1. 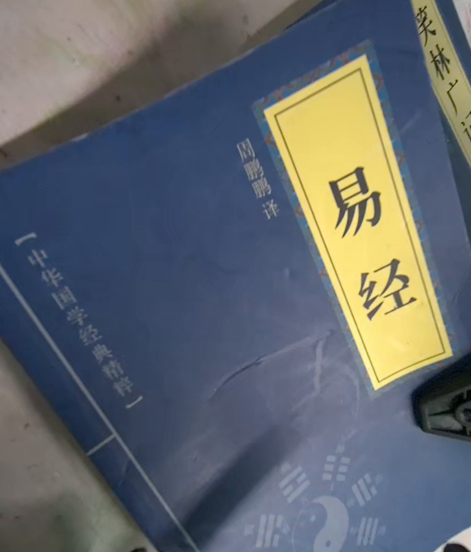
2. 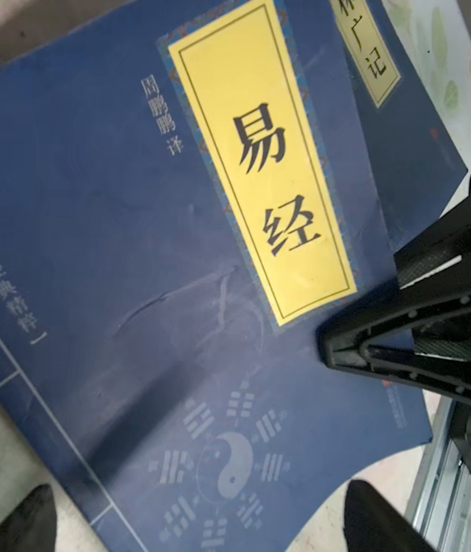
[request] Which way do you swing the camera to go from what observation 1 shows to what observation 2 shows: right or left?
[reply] right
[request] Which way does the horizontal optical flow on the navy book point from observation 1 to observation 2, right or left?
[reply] left
